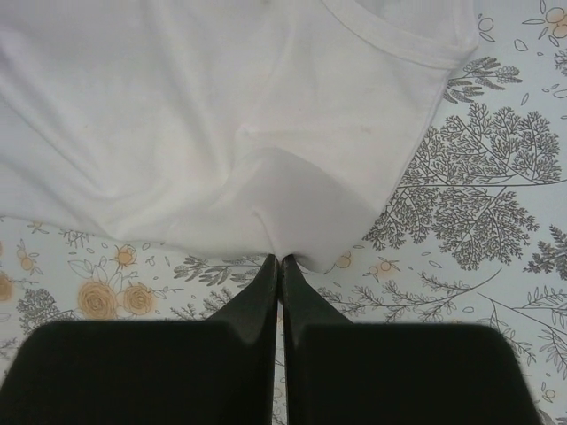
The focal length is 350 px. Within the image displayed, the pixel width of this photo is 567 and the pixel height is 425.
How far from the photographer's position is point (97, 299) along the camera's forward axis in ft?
0.989

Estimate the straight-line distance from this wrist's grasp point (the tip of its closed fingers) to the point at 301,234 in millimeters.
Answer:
45

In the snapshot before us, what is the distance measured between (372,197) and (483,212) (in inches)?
2.85

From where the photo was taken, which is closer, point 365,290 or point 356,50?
point 356,50

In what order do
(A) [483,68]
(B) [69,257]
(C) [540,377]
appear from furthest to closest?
(B) [69,257], (C) [540,377], (A) [483,68]

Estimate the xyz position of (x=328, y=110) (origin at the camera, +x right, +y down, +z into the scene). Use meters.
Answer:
(0.030, -0.071, 0.233)

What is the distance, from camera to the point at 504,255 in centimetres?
22.7

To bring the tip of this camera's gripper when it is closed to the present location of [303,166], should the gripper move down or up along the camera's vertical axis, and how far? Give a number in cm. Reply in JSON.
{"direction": "up", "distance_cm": 5.2}

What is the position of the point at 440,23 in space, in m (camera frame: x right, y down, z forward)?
(0.098, -0.120, 0.215)

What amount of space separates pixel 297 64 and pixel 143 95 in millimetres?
119

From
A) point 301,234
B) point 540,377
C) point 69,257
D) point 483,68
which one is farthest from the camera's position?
point 69,257

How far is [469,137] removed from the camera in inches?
8.70

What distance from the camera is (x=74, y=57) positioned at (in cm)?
27.1

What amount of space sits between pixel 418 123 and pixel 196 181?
0.520ft

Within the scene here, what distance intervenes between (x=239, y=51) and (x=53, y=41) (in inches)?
6.15

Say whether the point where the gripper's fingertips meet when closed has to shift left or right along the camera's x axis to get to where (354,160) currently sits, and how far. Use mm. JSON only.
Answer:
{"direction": "right", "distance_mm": 48}

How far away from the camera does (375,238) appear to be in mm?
243

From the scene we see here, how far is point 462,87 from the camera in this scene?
21.7 centimetres

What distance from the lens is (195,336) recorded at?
0.108ft

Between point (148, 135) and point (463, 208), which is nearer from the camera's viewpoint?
point (463, 208)

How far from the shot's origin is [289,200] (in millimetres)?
203

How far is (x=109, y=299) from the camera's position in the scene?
0.980 feet

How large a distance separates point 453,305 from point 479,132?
0.117 meters

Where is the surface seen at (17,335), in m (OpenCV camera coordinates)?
(-0.254, 0.113, 0.327)

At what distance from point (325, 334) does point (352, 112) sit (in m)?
0.217

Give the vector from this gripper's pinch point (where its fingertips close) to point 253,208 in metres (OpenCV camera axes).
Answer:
(-0.016, -0.024, 0.052)
